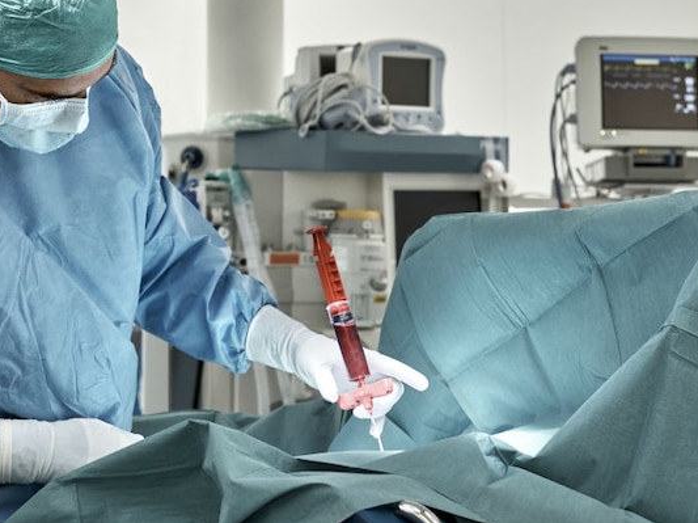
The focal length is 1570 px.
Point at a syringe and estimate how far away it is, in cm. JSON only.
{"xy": [346, 329], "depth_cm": 165.8}
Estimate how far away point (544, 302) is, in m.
1.623
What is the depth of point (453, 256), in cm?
172.2
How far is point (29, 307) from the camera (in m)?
1.668
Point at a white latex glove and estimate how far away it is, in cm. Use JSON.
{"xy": [322, 361], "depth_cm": 176.6}
